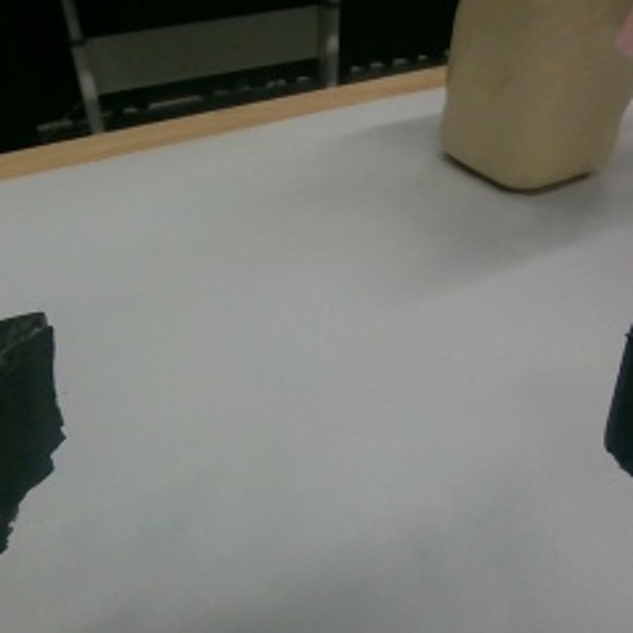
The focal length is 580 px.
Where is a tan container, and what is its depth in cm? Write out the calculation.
Location: (541, 88)
Opposite edges: (446, 96), (631, 96)
Span in the image = 631 - 446 = 185 px
Actual span ~ 9.7 cm
Depth = focal length * actual span / span in the image = 580 * 9.7 / 185 = 30.4 cm
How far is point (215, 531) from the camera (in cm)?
17.5
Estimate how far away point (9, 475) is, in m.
0.077
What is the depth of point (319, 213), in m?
0.320
